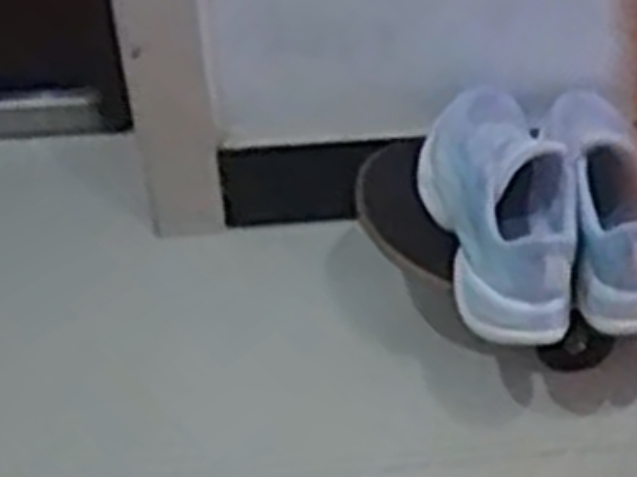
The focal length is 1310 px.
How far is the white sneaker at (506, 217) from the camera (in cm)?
105.4
